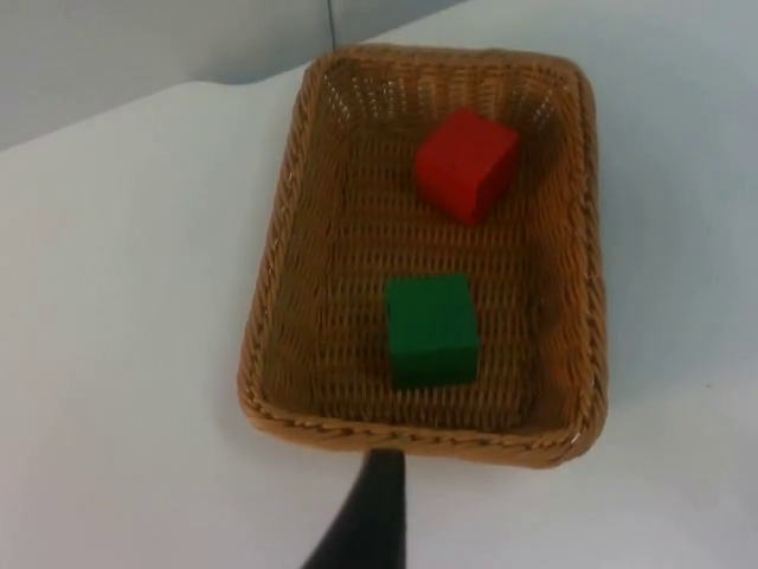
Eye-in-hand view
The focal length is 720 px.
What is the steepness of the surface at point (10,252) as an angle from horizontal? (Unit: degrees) roughly 0°
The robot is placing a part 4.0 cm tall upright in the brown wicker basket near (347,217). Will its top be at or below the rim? yes
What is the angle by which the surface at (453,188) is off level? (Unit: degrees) roughly 90°
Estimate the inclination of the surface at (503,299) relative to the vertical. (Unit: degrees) roughly 89°
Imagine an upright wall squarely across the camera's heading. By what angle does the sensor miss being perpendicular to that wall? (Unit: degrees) roughly 31°
